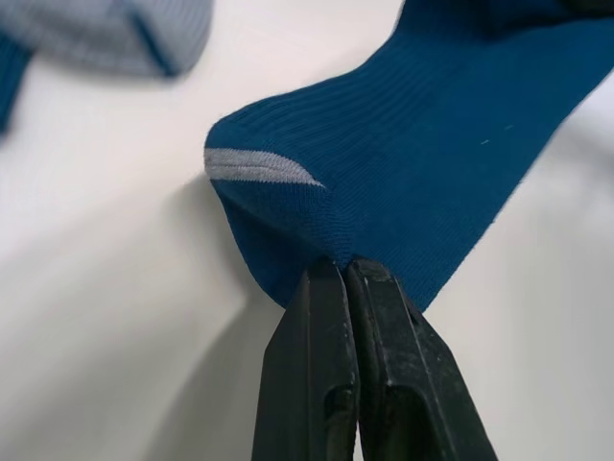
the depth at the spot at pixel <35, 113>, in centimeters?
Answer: 13.7 cm
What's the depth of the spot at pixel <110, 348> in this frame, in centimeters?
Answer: 10.4 cm
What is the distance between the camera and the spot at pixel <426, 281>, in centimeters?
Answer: 11.6 cm
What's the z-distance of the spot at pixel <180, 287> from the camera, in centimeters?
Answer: 12.0 cm
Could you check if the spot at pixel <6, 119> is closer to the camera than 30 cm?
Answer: Yes
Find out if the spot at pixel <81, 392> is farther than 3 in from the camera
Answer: Yes
